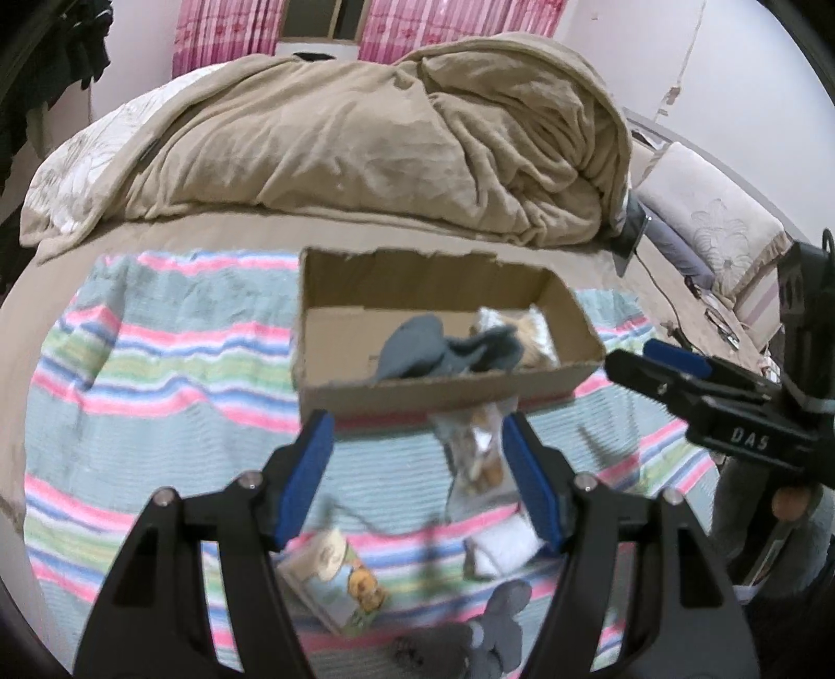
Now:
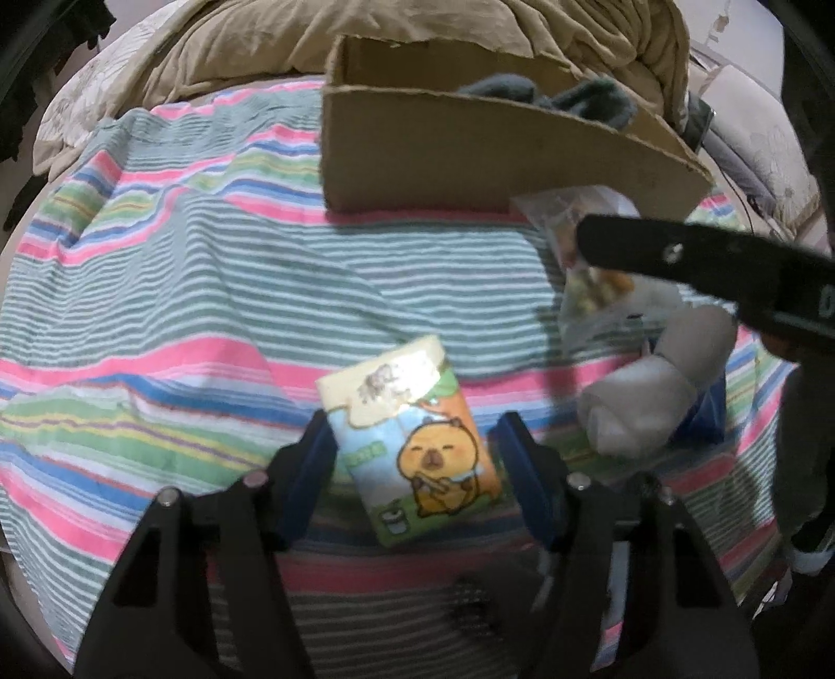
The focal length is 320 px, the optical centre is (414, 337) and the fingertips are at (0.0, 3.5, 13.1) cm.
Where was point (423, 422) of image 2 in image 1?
[352, 570]
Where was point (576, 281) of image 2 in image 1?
[462, 479]
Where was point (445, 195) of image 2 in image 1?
[383, 416]
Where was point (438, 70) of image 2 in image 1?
[381, 275]
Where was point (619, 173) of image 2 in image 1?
[511, 389]
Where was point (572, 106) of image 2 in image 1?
[475, 349]
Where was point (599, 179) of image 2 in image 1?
[495, 396]
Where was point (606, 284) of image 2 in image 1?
[483, 481]
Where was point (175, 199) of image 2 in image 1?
[183, 392]
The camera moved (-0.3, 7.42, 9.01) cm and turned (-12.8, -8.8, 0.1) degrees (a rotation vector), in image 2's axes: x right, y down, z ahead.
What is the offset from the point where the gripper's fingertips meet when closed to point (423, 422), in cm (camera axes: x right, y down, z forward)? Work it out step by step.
Match in image 1: (352, 570)
Lens distortion: too large to triangulate
Depth by eye ≈ 9.7 cm
Right of the camera = (x − centre x) × depth / focal length = (423 − 414) × 9.7 / 320 = 0.3 cm
Down from the camera = (y − centre y) × depth / focal length = (422 − 337) × 9.7 / 320 = 2.6 cm
Offset = (right, down, depth) − fingertips = (0.3, 2.6, 9.7) − (0.0, 3.5, 13.1) = (0.3, -0.9, -3.4) cm
Between the fingers? maybe
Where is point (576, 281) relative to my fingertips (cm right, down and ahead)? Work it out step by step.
Match in image 1: (462, 479)
Lens distortion: too large to triangulate
Depth by eye ≈ 12.0 cm
Right of the camera ≈ 6.7 cm
Down from the camera ≈ -2.3 cm
Offset = (right, down, depth) − fingertips = (6.7, -2.3, 12.0) − (0.0, 3.5, 13.1) = (6.7, -5.8, -1.1) cm
Between the fingers? no
